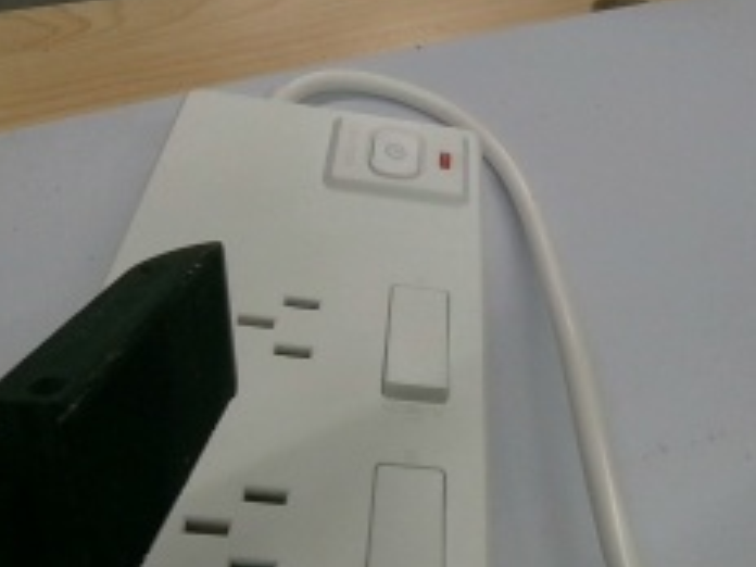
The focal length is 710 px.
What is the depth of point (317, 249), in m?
0.170
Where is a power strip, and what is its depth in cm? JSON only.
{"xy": [324, 526], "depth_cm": 12.7}
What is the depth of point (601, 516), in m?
0.142
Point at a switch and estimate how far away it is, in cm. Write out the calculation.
Position in the image: (412, 523)
Edge pixels: (369, 545), (444, 545)
Span in pixels = 444 - 369 = 75 px
Actual span ≈ 1.4 cm
Depth = focal length · actual span / span in pixels = 710 · 1.4 / 75 = 13.3 cm
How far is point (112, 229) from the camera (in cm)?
19.4
